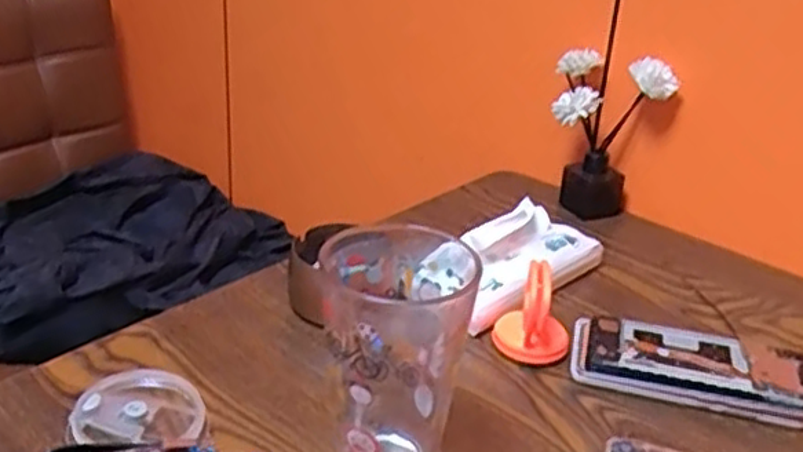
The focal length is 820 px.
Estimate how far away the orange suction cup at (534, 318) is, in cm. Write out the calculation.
Opposite edges: (534, 259), (533, 366)
True span ≈ 7.8 cm
Span in pixels = sqrt((534 - 533)^2 + (366 - 259)^2) = 107 px
Depth = focal length * true span / span in pixels = 820 * 7.8 / 107 = 59.8 cm
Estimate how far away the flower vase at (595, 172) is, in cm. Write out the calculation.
Opposite edges: (651, 56), (578, 217)
True span ≈ 17.3 cm
Span in pixels = sqrt((651 - 578)^2 + (217 - 56)^2) = 177 px
Depth = focal length * true span / span in pixels = 820 * 17.3 / 177 = 80.1 cm
